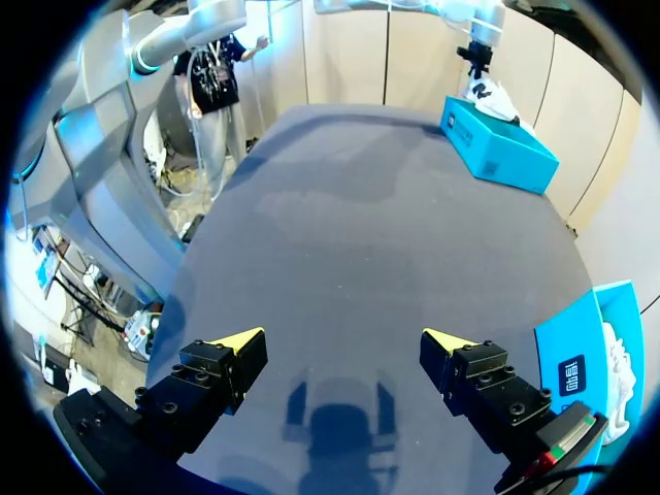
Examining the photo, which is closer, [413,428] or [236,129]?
[413,428]

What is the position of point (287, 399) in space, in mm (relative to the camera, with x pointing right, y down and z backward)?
(-70, 179, -216)

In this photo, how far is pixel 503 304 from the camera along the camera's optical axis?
0.279 m

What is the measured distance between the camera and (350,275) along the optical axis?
318mm

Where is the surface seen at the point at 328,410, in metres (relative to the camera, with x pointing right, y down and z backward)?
(-0.019, 0.188, -0.209)

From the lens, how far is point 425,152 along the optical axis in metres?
0.545

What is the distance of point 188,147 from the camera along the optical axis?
2.015 meters

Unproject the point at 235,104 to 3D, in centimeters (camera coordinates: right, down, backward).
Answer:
(-78.0, -107.0, -114.2)

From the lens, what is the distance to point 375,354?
252mm

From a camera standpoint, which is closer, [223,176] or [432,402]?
[432,402]

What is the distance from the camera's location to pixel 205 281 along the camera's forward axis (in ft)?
1.024

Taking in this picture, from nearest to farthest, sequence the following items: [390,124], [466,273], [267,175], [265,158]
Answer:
[466,273]
[267,175]
[265,158]
[390,124]

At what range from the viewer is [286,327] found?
10.73 inches

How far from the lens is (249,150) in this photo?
2.016 meters

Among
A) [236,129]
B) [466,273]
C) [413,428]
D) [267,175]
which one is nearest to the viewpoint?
[413,428]

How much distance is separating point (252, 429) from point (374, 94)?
203.9cm

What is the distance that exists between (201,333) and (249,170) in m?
0.415

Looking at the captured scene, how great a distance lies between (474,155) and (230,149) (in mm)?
1653

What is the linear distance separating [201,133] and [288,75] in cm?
109.8

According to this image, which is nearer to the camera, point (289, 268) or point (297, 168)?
point (289, 268)

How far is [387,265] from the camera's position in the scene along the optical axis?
1.075ft

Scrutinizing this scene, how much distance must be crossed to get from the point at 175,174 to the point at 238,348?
3.055 m

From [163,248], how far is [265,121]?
2000 mm
